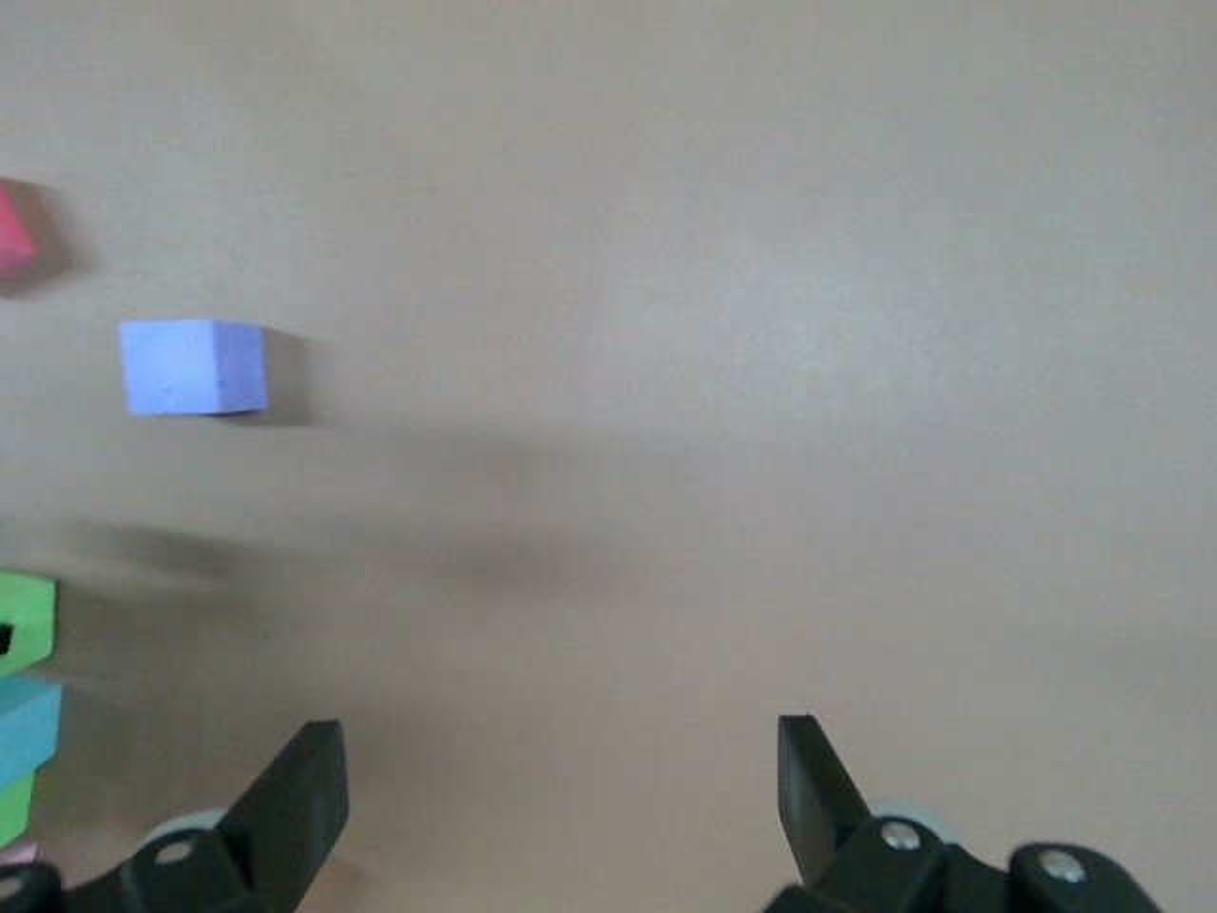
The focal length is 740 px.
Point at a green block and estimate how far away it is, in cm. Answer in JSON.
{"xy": [27, 598], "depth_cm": 54.1}
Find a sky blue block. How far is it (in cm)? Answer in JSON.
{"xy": [183, 366], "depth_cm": 46.9}
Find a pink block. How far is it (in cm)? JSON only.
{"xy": [19, 252], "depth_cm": 51.4}
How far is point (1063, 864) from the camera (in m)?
0.10
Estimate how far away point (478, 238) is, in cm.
50.8
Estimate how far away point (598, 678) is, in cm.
54.1
